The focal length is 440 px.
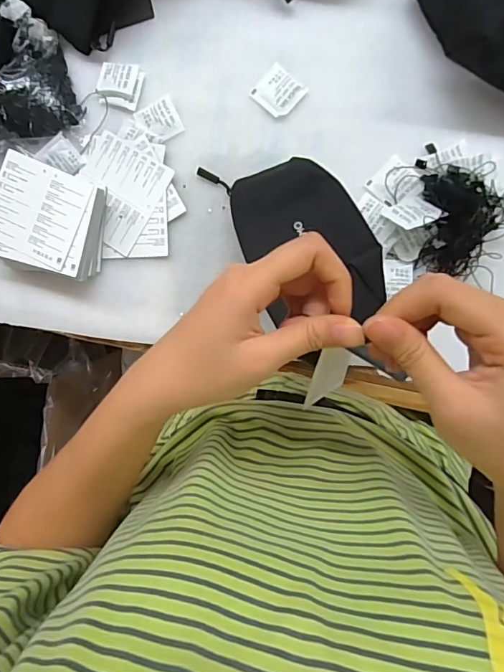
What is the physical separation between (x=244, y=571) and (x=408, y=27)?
0.471 meters

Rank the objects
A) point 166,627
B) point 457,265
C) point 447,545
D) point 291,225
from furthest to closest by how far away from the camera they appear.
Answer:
point 457,265 → point 291,225 → point 447,545 → point 166,627

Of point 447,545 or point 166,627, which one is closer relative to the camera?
point 166,627

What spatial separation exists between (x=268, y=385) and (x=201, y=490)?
5.89 inches

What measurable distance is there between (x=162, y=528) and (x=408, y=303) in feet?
0.567

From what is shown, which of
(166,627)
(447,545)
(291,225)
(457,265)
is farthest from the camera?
(457,265)

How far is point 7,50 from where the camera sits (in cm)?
39.3

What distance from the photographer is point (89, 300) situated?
0.454m

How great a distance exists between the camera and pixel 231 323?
0.733ft

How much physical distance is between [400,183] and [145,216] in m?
0.249

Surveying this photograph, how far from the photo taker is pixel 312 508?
0.287 m

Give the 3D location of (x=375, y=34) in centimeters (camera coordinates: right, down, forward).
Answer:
(11.8, -29.1, 41.1)

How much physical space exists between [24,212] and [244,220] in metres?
0.224

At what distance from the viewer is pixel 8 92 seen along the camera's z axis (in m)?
0.394

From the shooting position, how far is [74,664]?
185 mm

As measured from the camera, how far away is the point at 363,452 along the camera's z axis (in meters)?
0.334

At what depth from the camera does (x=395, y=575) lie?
0.797 feet

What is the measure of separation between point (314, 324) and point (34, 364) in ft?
1.768

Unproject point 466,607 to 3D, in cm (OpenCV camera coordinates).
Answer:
(9.7, 12.3, 22.9)

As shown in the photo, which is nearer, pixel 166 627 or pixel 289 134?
pixel 166 627

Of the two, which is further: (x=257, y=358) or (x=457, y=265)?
(x=457, y=265)

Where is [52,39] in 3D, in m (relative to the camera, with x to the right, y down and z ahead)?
(-0.211, -0.314, 0.421)

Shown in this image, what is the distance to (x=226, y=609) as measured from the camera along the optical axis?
210mm
